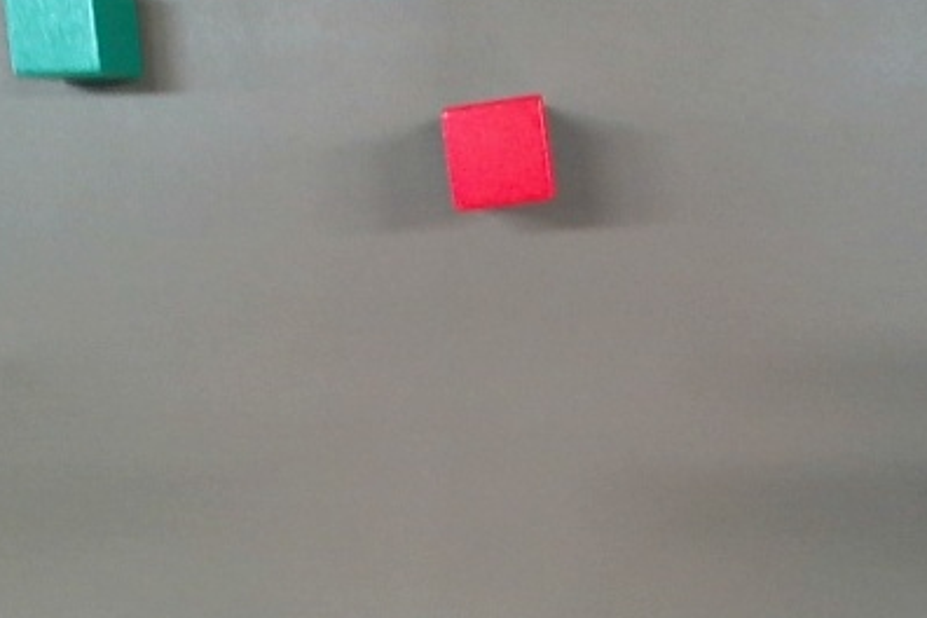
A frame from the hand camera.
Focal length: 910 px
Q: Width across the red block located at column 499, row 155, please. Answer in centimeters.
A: 5.6 cm wide.
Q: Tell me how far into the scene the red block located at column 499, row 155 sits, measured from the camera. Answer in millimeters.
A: Maybe 467 mm.
